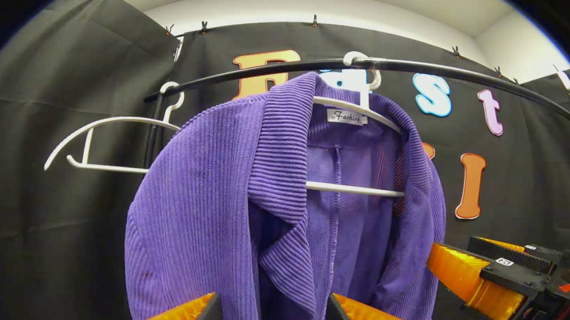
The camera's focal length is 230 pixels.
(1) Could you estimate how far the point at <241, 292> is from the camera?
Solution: 122 mm
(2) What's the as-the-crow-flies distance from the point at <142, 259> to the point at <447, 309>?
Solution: 1218 mm
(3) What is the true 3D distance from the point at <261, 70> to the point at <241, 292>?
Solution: 319 mm
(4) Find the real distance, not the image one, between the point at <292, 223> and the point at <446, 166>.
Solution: 878 mm
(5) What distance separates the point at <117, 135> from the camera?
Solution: 656 mm
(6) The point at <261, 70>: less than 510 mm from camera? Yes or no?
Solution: Yes
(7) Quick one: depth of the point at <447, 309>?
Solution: 595 mm
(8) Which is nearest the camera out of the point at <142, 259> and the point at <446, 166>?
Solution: The point at <142, 259>
